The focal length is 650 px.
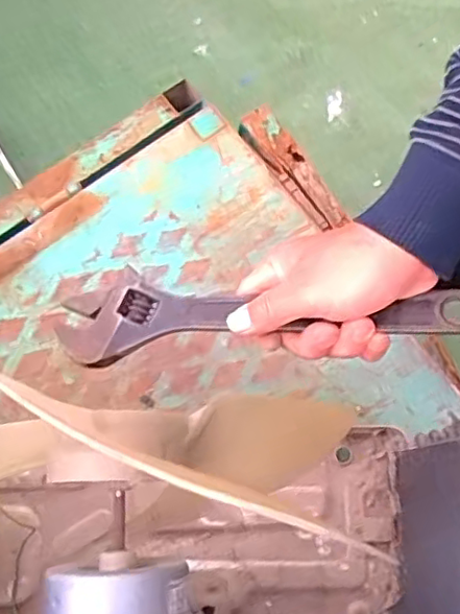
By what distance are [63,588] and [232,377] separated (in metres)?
0.386

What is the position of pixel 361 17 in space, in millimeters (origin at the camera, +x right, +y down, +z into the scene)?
(323, -708, 1584)

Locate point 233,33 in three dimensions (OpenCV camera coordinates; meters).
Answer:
(0.009, -0.663, 1.583)

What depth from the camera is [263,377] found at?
75.7 cm

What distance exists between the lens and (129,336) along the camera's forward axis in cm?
45.5

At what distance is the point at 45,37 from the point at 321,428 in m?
1.388

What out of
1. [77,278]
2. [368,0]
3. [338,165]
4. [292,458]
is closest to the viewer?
[292,458]

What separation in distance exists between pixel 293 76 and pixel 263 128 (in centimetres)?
78.3

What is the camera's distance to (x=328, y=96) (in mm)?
1519

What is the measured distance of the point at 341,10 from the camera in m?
1.598

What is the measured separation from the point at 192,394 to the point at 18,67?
1137 mm

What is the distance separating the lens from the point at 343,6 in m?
1.602

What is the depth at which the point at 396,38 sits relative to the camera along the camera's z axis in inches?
60.97

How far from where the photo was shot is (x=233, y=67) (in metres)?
1.564

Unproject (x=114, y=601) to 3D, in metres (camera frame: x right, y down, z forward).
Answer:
(-0.070, 0.180, 0.393)

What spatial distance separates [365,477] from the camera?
71.0 centimetres

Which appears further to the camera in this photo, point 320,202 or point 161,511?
point 320,202

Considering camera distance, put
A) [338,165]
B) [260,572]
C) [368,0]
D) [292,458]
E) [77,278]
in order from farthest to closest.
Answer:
[368,0], [338,165], [77,278], [260,572], [292,458]

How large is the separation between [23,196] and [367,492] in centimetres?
56.1

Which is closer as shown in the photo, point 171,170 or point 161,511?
point 161,511

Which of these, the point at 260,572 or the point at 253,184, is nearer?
the point at 260,572

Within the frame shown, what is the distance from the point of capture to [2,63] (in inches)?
60.98

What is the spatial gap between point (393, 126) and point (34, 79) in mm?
844
